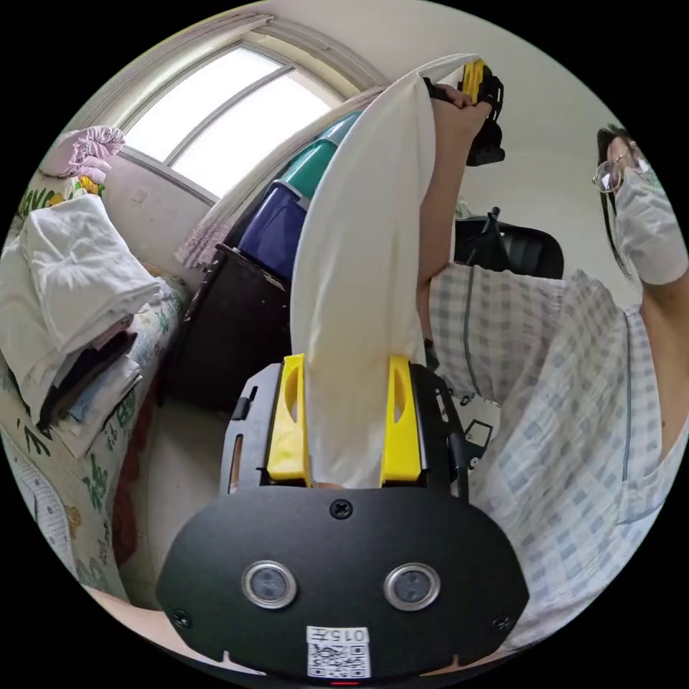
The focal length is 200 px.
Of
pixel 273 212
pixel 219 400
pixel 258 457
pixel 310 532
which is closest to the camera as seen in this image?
pixel 310 532

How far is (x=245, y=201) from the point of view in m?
0.90

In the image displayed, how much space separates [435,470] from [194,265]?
1.38m

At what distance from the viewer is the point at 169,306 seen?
71.3 centimetres

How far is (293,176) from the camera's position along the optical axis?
2.322 feet

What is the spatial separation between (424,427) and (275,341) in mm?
926

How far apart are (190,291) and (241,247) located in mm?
692

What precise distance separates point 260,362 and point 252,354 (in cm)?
5.3

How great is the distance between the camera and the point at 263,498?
0.154 feet

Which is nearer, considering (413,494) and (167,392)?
(413,494)

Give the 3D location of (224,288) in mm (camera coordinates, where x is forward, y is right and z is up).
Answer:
(736, -521, 268)

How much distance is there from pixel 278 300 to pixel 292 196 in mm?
478

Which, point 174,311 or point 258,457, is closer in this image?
point 258,457

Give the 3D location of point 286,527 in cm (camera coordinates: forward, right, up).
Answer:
(4.1, -1.6, -4.7)

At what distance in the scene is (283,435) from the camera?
7.2cm

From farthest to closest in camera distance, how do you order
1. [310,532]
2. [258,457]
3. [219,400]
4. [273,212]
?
[219,400], [273,212], [258,457], [310,532]

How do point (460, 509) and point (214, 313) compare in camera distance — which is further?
point (214, 313)

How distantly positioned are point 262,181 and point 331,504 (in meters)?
1.44

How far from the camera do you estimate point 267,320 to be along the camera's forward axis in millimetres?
868

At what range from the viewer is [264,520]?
0.04 metres

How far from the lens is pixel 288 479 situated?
0.199ft

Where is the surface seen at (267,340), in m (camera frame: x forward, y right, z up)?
(0.903, -0.376, 0.056)

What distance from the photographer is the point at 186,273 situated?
101.1 cm
